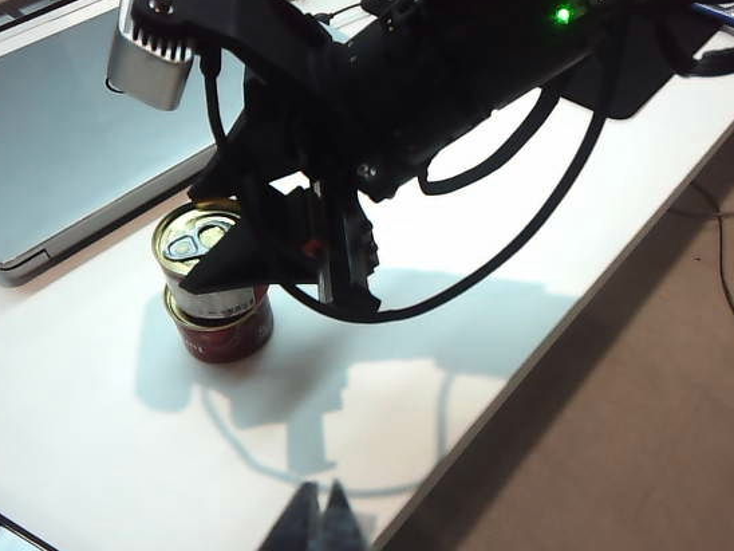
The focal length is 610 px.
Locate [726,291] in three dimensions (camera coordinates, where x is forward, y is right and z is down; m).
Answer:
(1.325, 0.789, 0.035)

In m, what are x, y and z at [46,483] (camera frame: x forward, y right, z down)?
(0.304, -0.156, 0.101)

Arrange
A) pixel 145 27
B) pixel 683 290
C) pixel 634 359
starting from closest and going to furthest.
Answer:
1. pixel 145 27
2. pixel 634 359
3. pixel 683 290

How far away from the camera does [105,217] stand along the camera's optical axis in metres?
0.40

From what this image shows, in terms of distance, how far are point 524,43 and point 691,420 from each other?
1146 millimetres

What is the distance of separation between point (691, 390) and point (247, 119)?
1193 millimetres

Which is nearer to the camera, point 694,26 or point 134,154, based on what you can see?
point 134,154

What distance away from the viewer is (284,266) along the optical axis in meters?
0.26

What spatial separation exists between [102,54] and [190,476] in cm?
37.2

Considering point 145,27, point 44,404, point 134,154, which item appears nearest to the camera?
point 145,27

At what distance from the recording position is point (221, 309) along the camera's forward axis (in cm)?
30.3

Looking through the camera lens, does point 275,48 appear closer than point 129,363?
Yes

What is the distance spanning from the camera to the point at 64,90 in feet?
1.56

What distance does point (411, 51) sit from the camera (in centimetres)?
21.8

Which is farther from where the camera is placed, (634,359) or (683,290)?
(683,290)

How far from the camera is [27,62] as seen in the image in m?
0.50

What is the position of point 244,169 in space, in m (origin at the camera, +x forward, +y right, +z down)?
(0.241, -0.049, -0.042)

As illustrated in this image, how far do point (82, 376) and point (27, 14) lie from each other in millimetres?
447

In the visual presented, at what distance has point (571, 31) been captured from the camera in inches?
7.86

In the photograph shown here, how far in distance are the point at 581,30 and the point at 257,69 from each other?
110 millimetres

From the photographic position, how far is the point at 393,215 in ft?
1.36

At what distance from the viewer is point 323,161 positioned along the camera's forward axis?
0.23 metres

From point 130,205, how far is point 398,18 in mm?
257
